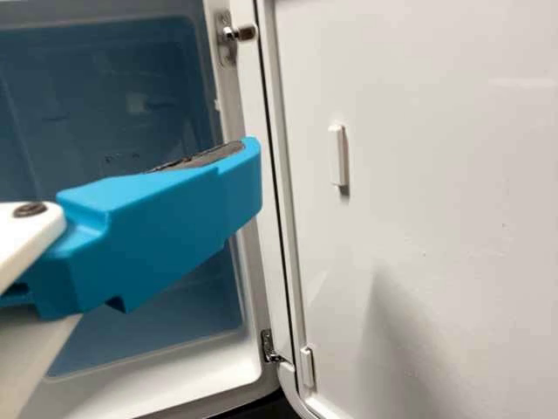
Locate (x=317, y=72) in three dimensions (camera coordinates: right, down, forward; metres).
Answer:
(0.022, -0.077, 0.217)

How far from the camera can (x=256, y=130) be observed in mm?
269

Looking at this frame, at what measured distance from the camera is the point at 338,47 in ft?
0.66

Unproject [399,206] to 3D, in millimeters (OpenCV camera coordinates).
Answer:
(63, -1, 199)

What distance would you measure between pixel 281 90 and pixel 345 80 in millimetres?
55

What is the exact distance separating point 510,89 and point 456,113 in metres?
0.02

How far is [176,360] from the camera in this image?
1.249 ft

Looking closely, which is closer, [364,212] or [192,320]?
[364,212]

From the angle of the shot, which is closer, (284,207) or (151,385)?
(284,207)

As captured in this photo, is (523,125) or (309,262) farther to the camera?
(309,262)

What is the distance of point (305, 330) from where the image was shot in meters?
0.30

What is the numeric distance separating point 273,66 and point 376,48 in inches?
3.01

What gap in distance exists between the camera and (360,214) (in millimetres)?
221

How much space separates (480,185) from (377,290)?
0.09m

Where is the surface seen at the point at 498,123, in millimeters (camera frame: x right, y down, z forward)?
(85, -33, 150)

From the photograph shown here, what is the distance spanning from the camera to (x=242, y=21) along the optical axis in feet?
0.82

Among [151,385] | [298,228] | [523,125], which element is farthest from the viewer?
[151,385]

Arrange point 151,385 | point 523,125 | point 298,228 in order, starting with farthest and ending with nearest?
point 151,385 > point 298,228 > point 523,125

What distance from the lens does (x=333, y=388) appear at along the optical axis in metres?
0.29

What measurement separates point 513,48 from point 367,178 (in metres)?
0.09

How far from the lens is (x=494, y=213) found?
0.526ft

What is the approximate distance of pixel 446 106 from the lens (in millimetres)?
164

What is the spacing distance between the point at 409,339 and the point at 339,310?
0.176 feet
